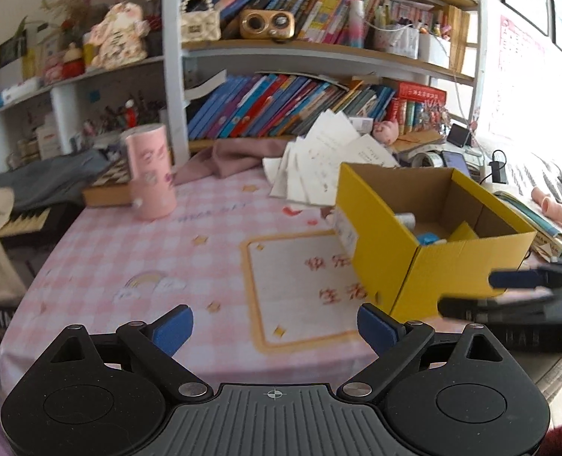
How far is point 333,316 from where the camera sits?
316mm

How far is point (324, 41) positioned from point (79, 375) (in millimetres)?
871

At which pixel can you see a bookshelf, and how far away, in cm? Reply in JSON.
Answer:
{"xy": [294, 93], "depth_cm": 75.2}

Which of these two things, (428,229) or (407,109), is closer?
(428,229)

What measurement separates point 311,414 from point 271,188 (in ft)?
1.844

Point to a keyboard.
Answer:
[23,221]

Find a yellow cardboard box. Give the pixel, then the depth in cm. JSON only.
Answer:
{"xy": [387, 251], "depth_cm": 29.2}

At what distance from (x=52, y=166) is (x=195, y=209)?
480 millimetres

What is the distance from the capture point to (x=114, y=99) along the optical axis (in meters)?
0.818

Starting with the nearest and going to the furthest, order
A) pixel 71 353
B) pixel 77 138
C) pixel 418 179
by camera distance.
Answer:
pixel 71 353, pixel 418 179, pixel 77 138

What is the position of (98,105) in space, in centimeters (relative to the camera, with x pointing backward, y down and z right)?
(-81.7, -47.0, -68.0)

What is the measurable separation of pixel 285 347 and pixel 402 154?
66.7 centimetres

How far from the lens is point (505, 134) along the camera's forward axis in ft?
3.700

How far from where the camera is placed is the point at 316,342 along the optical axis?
0.934 feet

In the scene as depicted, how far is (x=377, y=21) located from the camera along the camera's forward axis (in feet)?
2.039

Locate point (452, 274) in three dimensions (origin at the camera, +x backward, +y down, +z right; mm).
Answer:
(-266, 49, 189)

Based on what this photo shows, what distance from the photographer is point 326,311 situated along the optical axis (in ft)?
1.058

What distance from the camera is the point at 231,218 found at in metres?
0.493

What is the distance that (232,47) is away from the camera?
611 mm

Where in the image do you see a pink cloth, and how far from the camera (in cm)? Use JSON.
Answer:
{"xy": [237, 155], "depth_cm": 68.1}

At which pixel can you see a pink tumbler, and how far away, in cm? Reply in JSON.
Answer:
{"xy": [150, 176], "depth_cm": 44.1}

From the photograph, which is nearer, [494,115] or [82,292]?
[82,292]
